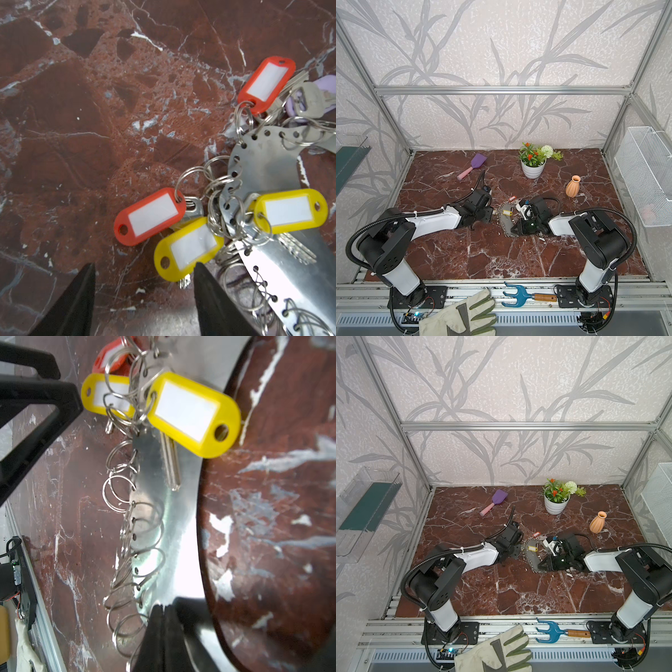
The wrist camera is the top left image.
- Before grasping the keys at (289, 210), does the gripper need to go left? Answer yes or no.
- No.
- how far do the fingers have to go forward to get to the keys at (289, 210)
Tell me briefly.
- 0.031 metres.
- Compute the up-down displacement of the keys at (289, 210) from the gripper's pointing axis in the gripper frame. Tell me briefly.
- Jog 0.013 metres up.
